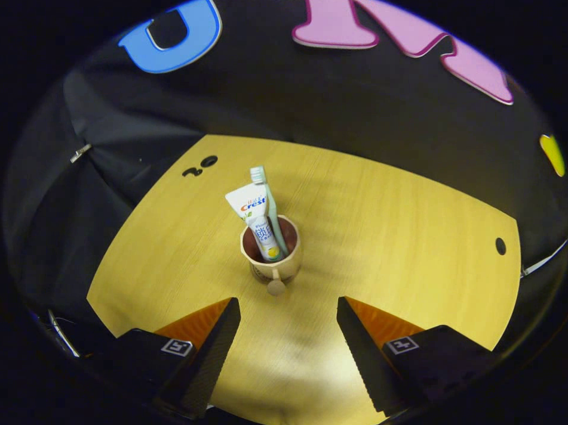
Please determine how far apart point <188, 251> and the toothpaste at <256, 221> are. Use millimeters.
251 mm
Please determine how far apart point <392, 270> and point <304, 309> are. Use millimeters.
174 mm
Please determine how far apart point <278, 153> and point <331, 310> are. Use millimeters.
439 mm
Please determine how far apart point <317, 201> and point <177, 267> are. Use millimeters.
336 mm
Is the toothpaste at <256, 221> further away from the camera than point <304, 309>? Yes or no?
no
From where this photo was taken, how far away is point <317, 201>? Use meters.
0.392 m
